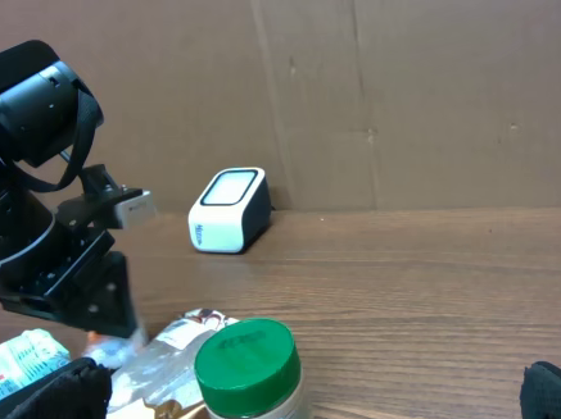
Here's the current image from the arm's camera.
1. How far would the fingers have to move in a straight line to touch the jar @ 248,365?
174mm
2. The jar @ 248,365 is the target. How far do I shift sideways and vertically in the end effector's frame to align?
left: 47mm and down: 111mm
